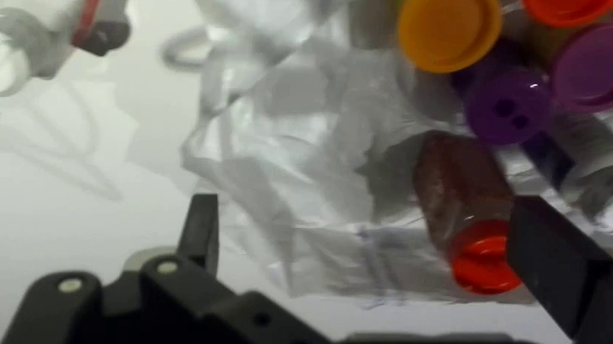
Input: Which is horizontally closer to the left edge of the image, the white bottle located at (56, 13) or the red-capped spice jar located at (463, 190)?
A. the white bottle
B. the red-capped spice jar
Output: A
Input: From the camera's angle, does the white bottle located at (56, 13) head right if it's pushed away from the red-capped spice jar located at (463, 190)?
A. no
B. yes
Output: A
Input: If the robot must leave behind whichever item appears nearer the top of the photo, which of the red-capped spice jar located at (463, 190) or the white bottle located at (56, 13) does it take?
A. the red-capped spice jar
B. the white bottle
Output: A
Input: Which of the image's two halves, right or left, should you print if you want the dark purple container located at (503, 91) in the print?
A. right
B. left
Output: A
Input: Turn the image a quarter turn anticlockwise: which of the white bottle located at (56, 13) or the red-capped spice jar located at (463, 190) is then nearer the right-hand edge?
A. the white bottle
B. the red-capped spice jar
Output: B
